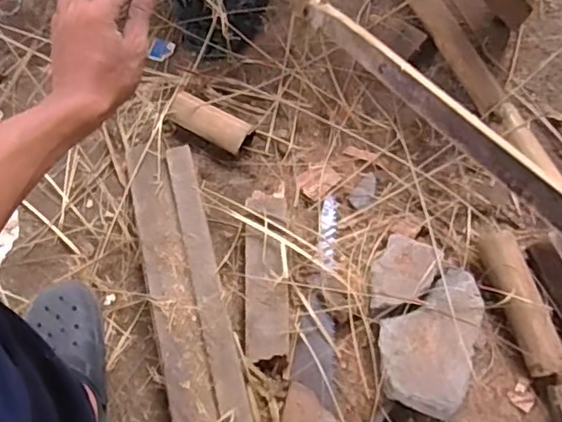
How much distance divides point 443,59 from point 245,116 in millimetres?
340

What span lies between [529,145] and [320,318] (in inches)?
15.76

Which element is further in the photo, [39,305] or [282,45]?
[282,45]

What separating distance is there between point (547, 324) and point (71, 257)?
0.67 meters

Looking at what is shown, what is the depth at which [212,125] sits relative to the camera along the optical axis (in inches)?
35.97

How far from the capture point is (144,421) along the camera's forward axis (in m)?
0.80

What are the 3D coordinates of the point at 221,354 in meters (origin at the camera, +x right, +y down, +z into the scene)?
(-0.079, 0.185, 0.779)

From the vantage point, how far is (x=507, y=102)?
94.5 centimetres

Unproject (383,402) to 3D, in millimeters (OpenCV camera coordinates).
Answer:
(126, 238, 778)

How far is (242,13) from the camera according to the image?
963 mm

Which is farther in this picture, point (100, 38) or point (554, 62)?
point (554, 62)

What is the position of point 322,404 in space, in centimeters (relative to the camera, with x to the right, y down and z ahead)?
(5.0, 24.5, 78.5)

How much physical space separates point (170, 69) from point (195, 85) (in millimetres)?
70

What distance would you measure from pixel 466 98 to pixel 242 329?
20.12 inches

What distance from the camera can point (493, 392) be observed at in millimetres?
824

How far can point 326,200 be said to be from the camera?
927 millimetres

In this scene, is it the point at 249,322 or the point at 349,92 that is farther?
the point at 349,92

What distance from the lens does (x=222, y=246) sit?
88.4 cm

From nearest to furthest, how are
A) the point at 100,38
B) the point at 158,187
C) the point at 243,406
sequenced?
the point at 100,38 → the point at 243,406 → the point at 158,187

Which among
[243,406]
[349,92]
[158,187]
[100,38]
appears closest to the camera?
[100,38]

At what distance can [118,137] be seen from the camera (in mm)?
932

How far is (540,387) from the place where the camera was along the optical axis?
32.24 inches

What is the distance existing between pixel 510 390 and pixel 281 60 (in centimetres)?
59.6
